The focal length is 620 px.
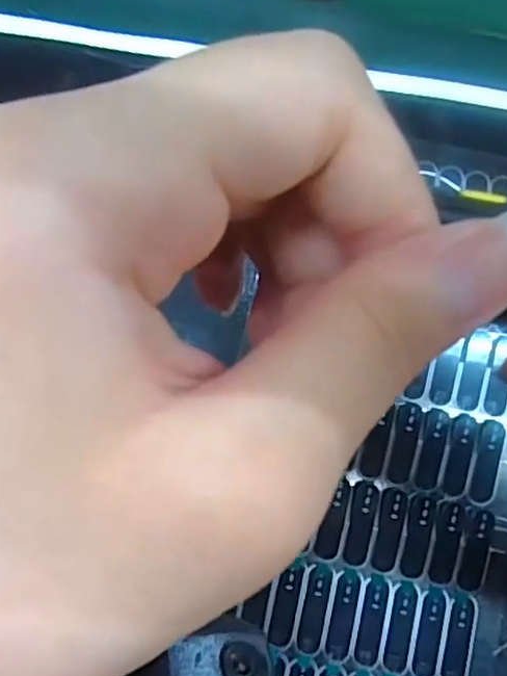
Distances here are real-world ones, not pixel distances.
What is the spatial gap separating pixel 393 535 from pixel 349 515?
0.021 m

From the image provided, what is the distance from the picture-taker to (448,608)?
274 millimetres

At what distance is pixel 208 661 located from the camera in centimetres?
13.4

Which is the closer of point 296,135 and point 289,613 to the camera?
point 296,135

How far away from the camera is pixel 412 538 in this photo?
0.908 ft

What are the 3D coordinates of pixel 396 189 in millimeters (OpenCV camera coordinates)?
(19, -19, 81)

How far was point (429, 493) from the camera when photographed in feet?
0.926

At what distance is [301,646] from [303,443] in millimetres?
243

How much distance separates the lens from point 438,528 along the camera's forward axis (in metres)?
0.277

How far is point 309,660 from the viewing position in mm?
272

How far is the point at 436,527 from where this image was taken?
277mm

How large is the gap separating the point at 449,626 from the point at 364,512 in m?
0.064

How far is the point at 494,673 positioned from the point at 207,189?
286 mm

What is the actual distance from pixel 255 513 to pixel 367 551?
0.236 m

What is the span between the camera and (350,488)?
0.911ft

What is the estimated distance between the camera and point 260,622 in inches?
10.71

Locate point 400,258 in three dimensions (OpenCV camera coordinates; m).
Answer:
(0.019, -0.010, 0.078)

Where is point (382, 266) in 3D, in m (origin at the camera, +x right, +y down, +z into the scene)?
(0.016, -0.009, 0.077)

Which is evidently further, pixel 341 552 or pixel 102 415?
pixel 341 552

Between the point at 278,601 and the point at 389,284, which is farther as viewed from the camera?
the point at 278,601

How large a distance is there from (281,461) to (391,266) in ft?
0.097
